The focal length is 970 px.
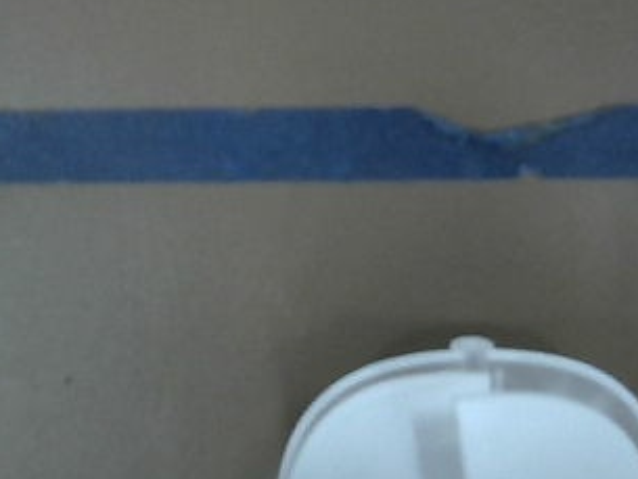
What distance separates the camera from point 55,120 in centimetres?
13.2

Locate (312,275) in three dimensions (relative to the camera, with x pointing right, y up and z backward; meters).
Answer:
(-0.001, -0.005, -0.135)

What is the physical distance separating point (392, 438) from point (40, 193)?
0.191 ft

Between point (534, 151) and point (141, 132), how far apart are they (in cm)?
5.2

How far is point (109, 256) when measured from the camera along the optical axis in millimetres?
137

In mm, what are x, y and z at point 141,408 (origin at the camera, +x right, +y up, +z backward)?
(-26, -25, -144)

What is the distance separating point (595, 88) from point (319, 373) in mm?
55

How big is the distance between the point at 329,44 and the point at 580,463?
2.55 inches

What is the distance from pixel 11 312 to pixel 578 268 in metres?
0.080

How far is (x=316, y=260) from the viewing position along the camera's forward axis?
0.134m

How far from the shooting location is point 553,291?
13.3 cm

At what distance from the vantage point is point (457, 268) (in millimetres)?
133

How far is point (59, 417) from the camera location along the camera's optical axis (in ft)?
0.477

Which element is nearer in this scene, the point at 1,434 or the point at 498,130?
the point at 498,130

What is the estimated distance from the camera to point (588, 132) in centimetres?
12.6

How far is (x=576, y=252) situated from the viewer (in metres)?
0.131

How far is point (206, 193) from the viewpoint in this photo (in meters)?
0.133

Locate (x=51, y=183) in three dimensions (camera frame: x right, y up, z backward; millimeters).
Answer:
(-36, 8, -134)

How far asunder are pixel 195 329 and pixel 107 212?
0.020 metres
